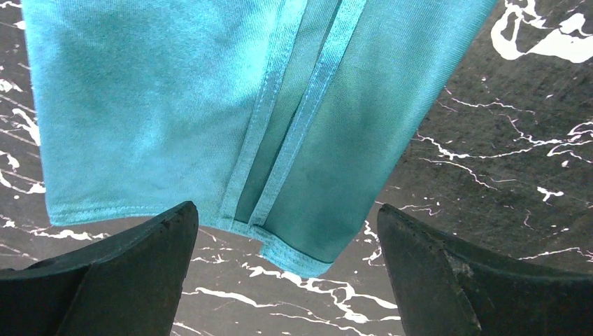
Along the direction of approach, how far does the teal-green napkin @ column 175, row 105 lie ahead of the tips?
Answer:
3.5 cm
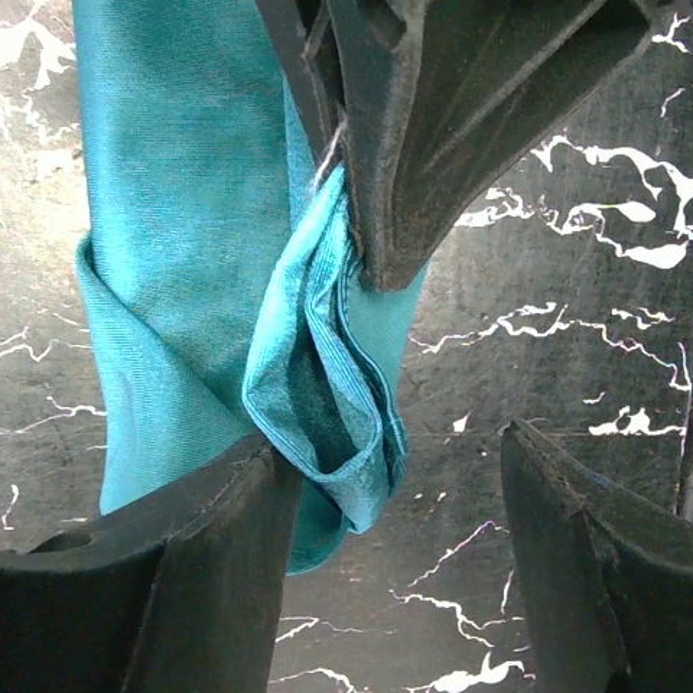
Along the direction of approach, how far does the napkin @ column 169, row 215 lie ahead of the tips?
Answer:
5.5 cm
